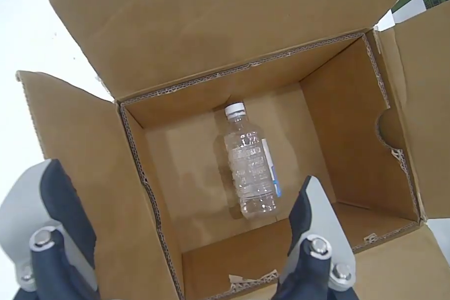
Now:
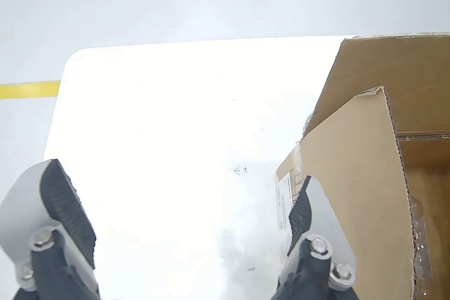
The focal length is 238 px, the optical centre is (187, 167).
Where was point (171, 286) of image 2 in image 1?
hidden
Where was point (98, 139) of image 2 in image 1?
out of view
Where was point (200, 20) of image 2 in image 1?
out of view
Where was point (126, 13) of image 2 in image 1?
out of view
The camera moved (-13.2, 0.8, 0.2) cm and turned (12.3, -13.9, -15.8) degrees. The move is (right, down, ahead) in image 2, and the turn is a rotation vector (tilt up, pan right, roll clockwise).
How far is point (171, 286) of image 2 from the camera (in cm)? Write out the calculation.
Same point in image 1: hidden, so can't triangulate
Depth ≈ 39.9 cm
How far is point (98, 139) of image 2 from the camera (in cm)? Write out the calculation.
Same point in image 1: out of view, so can't triangulate
Depth ≈ 48.5 cm
